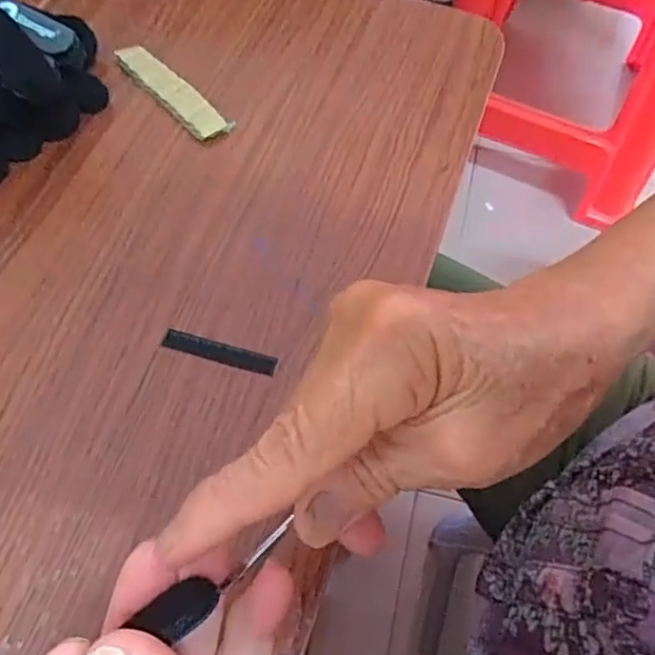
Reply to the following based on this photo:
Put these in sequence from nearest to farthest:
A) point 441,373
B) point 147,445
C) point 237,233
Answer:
1. point 441,373
2. point 147,445
3. point 237,233

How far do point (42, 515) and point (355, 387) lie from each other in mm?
178

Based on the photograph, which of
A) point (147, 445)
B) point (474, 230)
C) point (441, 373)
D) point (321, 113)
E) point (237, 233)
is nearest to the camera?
point (441, 373)

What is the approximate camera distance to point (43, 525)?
0.27 m

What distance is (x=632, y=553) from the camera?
0.26m

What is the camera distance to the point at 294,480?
0.16 meters

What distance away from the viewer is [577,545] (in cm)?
30.5

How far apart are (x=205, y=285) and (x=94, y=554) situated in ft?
0.43

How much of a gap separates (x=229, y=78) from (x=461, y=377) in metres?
0.28

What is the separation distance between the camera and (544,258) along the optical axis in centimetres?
98.6

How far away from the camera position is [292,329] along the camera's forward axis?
30.4 cm

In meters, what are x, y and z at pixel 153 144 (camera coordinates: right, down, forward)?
(-0.098, -0.104, 0.357)

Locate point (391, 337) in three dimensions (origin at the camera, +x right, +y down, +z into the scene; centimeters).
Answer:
(1.6, 0.3, 15.8)

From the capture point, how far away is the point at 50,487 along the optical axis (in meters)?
0.27

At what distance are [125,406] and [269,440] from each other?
0.469 feet

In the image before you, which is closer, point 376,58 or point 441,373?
point 441,373

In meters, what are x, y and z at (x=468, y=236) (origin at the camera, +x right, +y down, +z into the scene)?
(0.222, -0.143, 0.988)

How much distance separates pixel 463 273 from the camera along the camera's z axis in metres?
0.44

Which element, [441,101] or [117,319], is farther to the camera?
[441,101]

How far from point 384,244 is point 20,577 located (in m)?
0.23

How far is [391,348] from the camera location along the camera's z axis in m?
0.16

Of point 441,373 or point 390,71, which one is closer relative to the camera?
point 441,373

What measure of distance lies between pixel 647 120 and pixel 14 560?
2.980 ft
